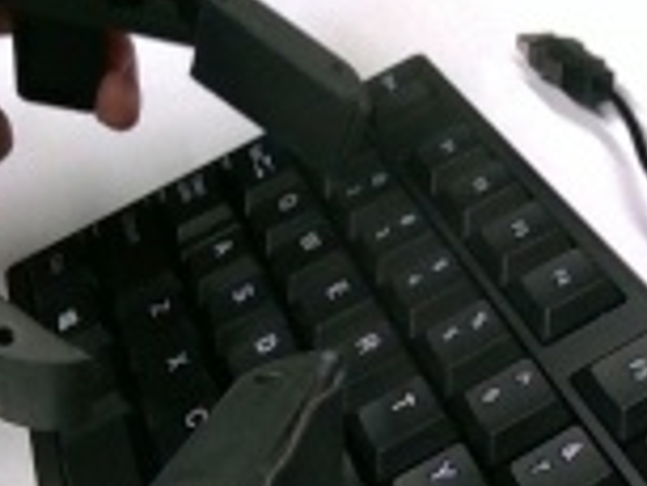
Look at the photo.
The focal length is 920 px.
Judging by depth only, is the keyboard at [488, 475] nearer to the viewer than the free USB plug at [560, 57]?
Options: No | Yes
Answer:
Yes
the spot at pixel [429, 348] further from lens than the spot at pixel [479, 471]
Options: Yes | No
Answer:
Yes
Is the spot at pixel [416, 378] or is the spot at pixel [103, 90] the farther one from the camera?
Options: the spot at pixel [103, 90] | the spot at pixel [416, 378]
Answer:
the spot at pixel [103, 90]
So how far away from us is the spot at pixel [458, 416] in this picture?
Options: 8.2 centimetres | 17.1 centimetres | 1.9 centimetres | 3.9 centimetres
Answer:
17.1 centimetres
